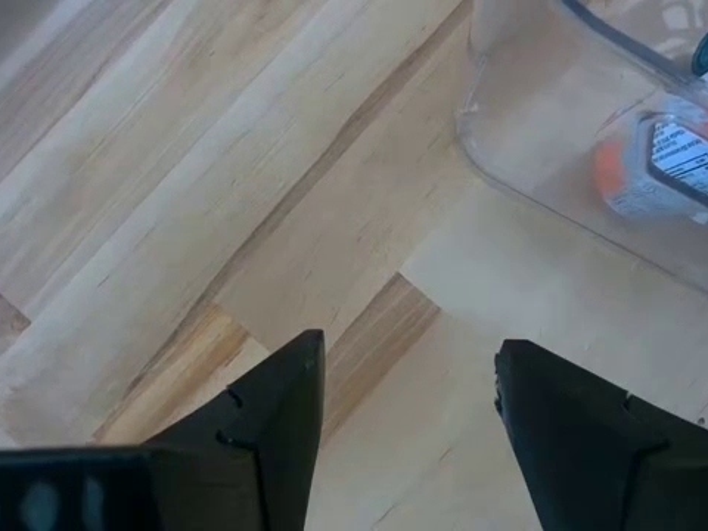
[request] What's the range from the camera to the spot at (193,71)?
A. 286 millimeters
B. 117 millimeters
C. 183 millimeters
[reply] C.
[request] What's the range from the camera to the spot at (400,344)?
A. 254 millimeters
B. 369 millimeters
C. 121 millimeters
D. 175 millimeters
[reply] D.
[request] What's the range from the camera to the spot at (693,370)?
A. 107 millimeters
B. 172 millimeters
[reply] B.
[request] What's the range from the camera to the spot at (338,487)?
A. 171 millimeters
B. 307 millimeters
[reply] A.
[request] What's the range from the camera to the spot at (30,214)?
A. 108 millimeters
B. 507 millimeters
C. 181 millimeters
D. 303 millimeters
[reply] C.
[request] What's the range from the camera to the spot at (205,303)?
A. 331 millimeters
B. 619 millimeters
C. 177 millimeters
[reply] C.
